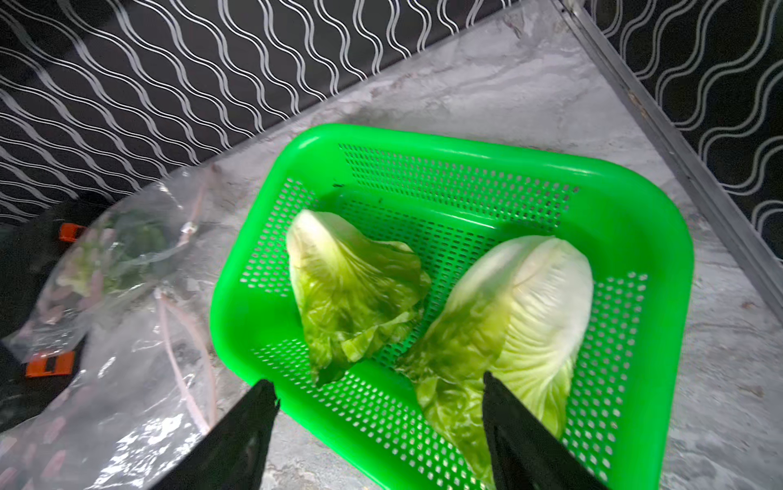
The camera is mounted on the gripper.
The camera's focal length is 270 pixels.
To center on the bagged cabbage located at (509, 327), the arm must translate right.
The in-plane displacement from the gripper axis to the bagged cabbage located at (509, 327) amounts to 9.3 cm right and 5.4 cm down.
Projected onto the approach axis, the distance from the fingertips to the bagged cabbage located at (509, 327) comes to 9.0 cm.
